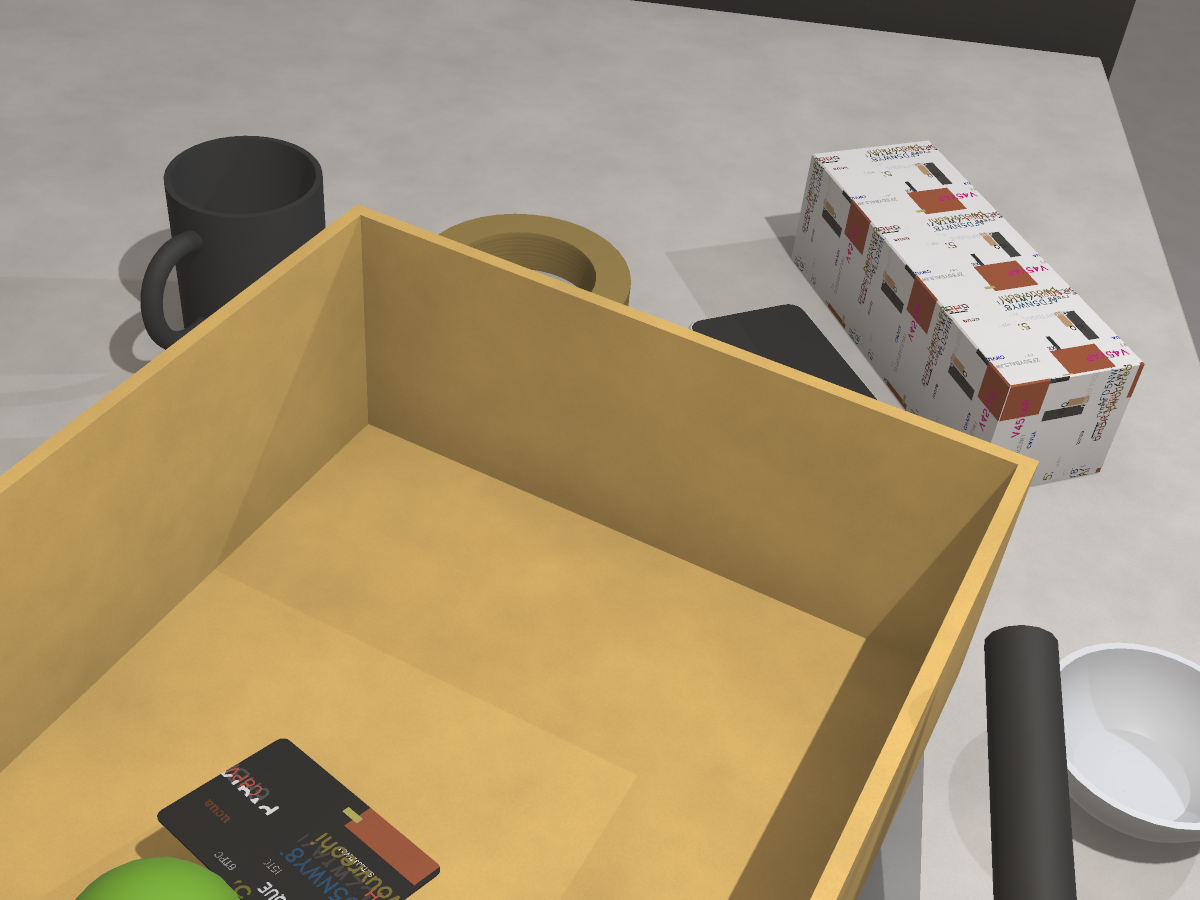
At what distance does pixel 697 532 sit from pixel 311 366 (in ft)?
0.59

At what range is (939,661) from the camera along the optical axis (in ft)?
1.49

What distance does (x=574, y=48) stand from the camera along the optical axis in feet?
3.30

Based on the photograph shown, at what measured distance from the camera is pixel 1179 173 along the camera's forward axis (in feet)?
8.51

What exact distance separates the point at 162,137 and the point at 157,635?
402mm

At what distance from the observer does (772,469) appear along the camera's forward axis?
585 mm

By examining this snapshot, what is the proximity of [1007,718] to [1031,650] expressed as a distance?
0.077 feet

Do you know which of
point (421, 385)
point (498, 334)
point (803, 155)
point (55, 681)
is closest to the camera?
point (55, 681)

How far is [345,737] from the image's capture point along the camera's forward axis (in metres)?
0.56

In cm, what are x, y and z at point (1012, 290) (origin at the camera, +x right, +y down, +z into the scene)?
(20.0, -7.7, 70.2)

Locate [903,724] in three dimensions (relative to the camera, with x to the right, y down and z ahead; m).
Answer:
(0.091, 0.082, 0.433)

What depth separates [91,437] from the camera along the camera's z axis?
1.664 feet

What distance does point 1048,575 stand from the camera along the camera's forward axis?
657 mm

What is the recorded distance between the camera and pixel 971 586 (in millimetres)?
479

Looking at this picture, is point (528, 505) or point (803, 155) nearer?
point (528, 505)

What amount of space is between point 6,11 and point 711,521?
0.66m

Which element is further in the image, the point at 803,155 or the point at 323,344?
the point at 803,155
